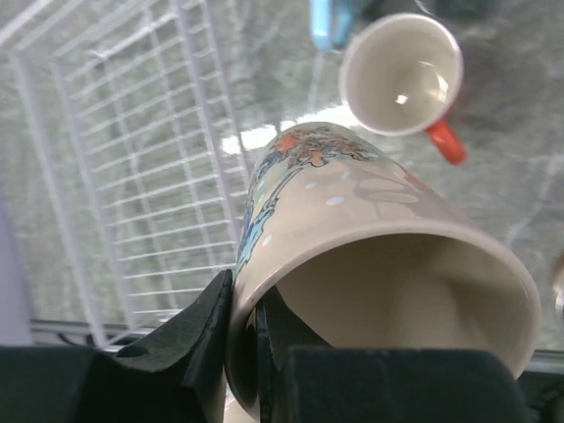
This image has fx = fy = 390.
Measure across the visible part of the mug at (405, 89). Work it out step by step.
Actual span ~ 8.1 cm
Edges: (340, 91), (458, 88)
Span in the image = sqrt((458 - 340)**2 + (91 - 88)**2) = 118 px
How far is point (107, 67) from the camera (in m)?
0.551
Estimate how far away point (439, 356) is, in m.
0.034
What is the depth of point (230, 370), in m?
0.110
